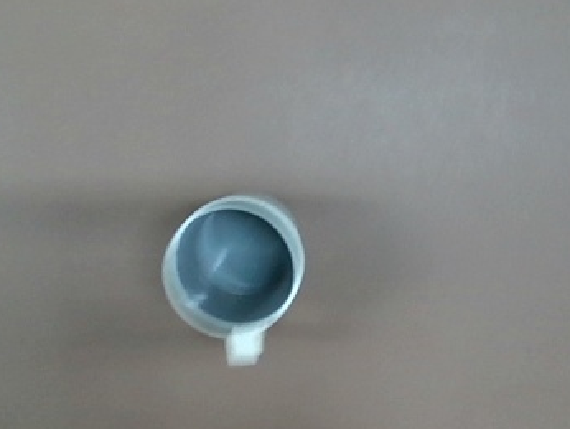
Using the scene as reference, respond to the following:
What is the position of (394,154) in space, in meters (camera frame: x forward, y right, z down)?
(0.466, 0.080, -0.043)

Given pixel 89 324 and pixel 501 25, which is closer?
pixel 501 25

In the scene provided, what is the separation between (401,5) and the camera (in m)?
0.456

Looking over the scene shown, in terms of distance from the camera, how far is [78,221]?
48.0 centimetres

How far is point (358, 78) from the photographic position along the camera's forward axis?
0.462m

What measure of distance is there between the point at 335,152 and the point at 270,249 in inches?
3.34

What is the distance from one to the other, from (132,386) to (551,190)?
0.349 m

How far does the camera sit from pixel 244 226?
45.8 cm

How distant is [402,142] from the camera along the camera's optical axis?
465 millimetres

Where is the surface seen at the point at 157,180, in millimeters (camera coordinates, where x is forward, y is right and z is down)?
(475, -94, -24)

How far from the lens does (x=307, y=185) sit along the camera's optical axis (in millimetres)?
471

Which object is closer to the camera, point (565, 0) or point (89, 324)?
point (565, 0)

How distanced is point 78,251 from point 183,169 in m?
0.102

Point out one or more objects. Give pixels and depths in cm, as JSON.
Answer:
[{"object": "cup", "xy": [234, 263], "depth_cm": 46.4}]

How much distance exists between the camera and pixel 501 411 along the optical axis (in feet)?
1.579

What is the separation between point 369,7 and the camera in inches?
17.97

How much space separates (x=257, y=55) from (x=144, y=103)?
0.089m
